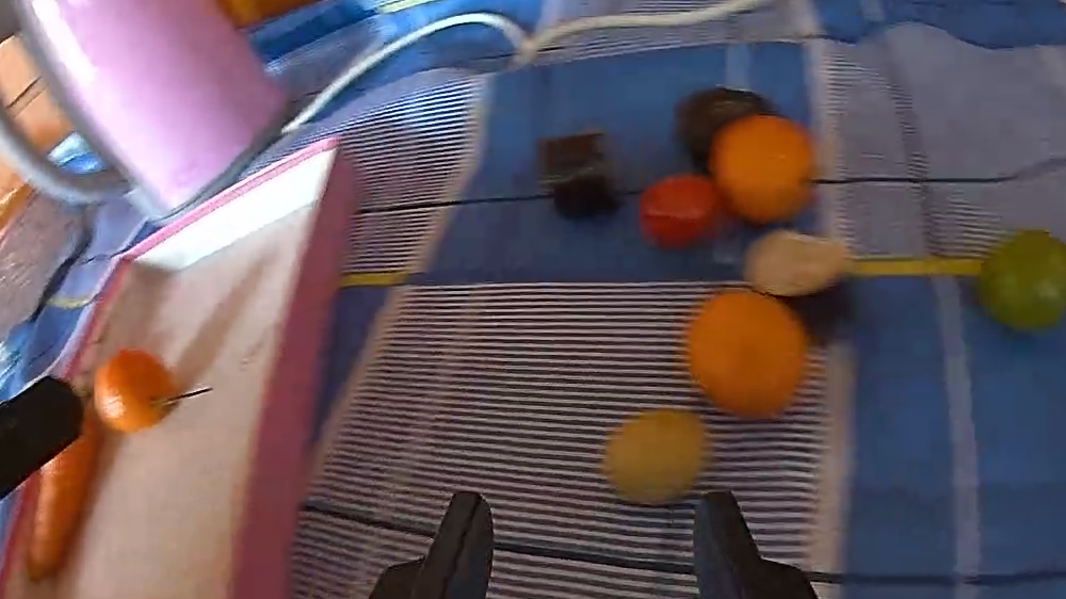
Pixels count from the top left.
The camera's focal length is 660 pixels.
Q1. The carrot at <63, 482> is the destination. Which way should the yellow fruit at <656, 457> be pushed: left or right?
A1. left

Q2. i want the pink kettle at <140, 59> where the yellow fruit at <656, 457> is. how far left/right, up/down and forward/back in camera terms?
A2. 30.5 cm to the right, 20.8 cm down, 15.4 cm back

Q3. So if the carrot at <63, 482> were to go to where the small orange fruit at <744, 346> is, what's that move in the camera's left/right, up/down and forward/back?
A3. 29.7 cm to the right, 6.8 cm up, 6.4 cm back

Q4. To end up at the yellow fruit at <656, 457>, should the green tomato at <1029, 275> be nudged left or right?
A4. left

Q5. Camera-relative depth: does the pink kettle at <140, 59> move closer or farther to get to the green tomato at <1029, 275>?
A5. closer

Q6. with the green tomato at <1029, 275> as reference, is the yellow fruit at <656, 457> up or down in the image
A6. down

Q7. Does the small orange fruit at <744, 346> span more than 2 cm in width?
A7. yes

